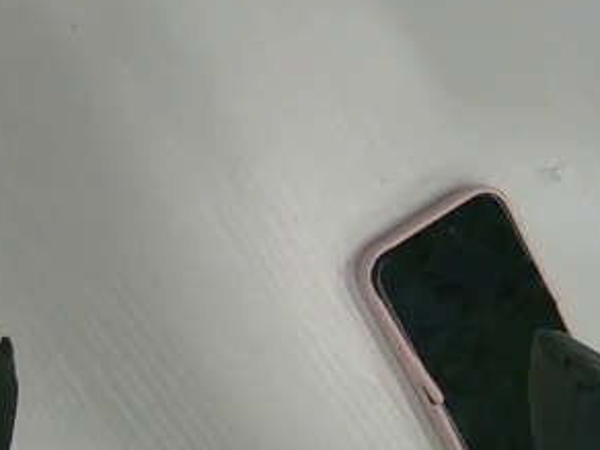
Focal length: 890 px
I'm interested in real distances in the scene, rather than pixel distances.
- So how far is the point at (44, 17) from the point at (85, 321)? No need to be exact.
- 0.11 m.
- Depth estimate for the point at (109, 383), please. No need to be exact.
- 0.33 m.
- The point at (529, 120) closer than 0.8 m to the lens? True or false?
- True.
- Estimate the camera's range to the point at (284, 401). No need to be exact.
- 0.35 m.
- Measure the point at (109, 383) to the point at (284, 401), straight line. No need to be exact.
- 0.07 m.
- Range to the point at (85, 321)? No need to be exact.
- 0.32 m.
